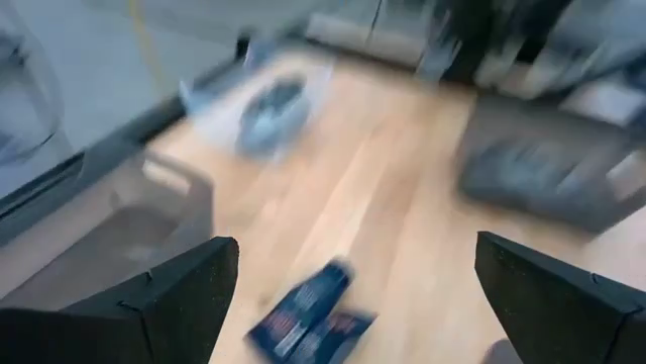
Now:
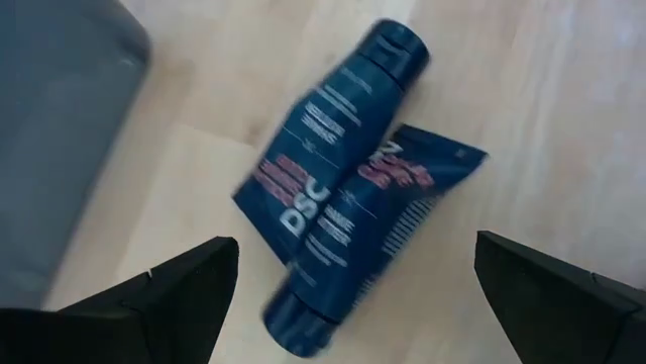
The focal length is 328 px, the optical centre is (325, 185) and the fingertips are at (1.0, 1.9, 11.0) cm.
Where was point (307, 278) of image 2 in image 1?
out of view
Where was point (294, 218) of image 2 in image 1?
[284, 346]
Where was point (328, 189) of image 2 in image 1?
[306, 327]
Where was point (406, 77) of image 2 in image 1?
[345, 281]
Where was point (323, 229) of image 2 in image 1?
[300, 350]
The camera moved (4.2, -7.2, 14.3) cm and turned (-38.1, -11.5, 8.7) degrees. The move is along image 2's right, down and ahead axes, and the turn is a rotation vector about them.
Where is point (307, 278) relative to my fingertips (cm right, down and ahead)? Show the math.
In image 1: out of view, so can't triangulate
Estimated depth ~ 11.6 cm
Right of the camera = (x - centre x) * depth / focal length = (307 - 325) * 11.6 / 328 = -0.6 cm
Down from the camera = (y - centre y) * depth / focal length = (278 - 185) * 11.6 / 328 = 3.3 cm
Offset = (right, down, depth) - fingertips = (-0.6, 3.3, 11.6) - (1.0, 1.9, 11.0) = (-1.6, 1.4, 0.6) cm
Would closing now pinch that exact spot? maybe
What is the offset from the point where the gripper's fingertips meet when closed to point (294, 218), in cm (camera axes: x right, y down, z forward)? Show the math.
In image 1: (284, 346)
Lens distortion: small
Corrected for the turn = (284, 346) rotated by (38.1, 11.5, -8.7) degrees = (359, 115)
Parallax in y = 115 - 218 = -103 px
Pixels from centre = 115 - 185 = -70 px
Depth = (focal length * move down - pixels from centre * move ahead) / parallax = (328 * (-7.2) - (-70) * 14.3) / (-103) = (-2361.6 - (-1001)) / (-103) = -1360.6 / (-103) = 13.2 cm
Right of the camera = (x - centre x) * depth / focal length = (294 - 325) * 13.2 / 328 = -1.2 cm
Down from the camera = (y - centre y) * depth / focal length = (218 - 185) * 13.2 / 328 = 1.3 cm
Offset = (right, down, depth) - fingertips = (-1.2, 1.3, 13.2) - (1.0, 1.9, 11.0) = (-2.2, -0.6, 2.2) cm
Would closing now pinch that exact spot? no
